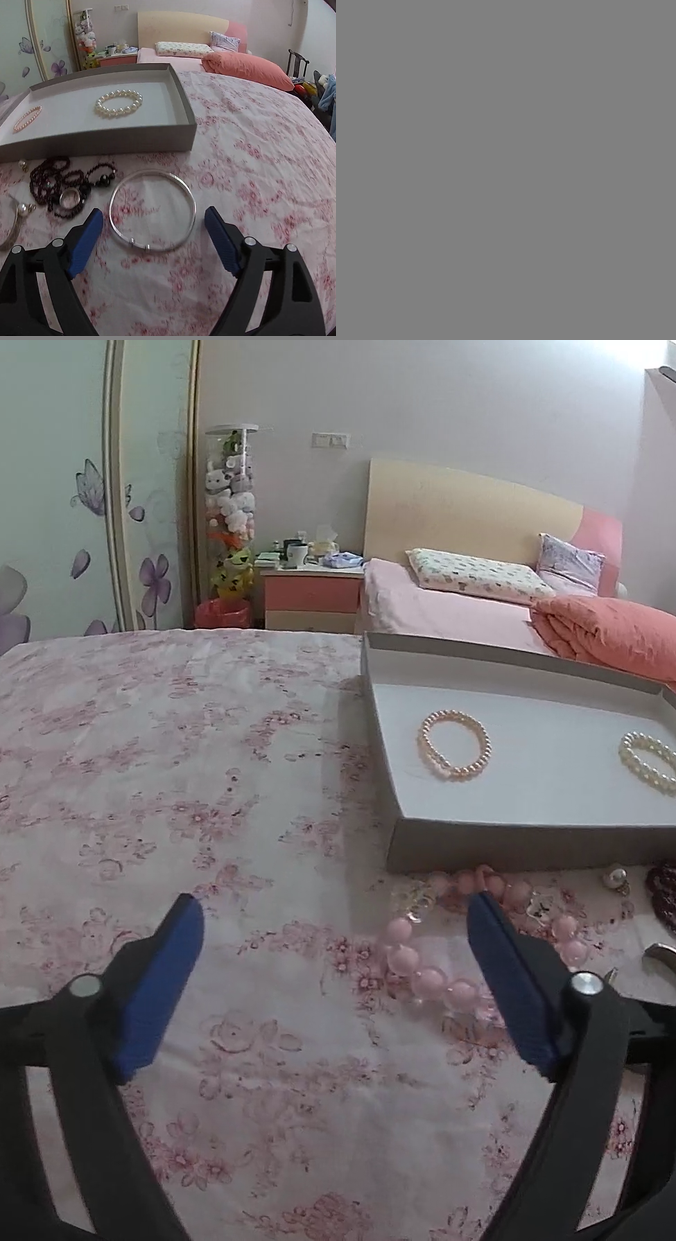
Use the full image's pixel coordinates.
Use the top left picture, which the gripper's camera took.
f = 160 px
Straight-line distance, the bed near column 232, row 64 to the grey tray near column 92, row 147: 43 inches.
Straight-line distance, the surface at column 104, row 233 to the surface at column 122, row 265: 1 inch.
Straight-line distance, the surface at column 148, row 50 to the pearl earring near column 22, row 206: 77 inches.
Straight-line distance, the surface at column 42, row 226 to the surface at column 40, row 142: 3 inches.
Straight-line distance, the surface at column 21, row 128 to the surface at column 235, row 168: 13 inches.
